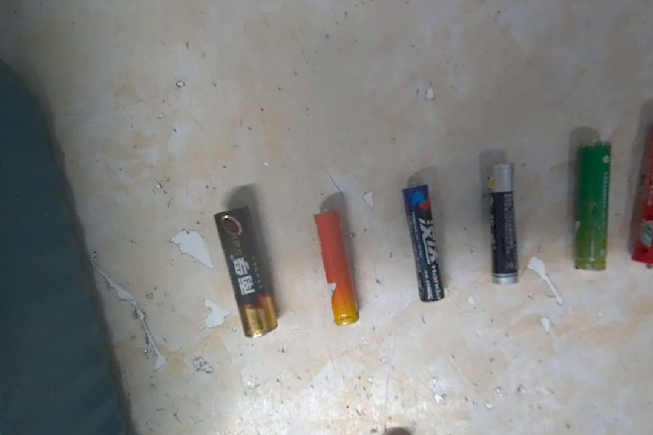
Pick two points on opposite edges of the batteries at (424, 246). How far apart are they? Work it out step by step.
Actual span ≈ 4.1 cm
Edge pixels: (415, 186), (432, 300)
Span in pixels = √((432 − 415)² + (300 − 186)²) = 115 px
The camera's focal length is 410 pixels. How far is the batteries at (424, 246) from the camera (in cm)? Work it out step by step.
Depth = focal length × actual span / span in pixels = 410 × 4.1 / 115 = 14.6 cm
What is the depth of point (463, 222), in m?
0.160
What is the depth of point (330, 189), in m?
0.165
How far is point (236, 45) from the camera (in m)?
0.162
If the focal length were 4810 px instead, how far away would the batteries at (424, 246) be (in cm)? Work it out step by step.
Depth = focal length × actual span / span in pixels = 4810 × 4.1 / 115 = 171.5 cm
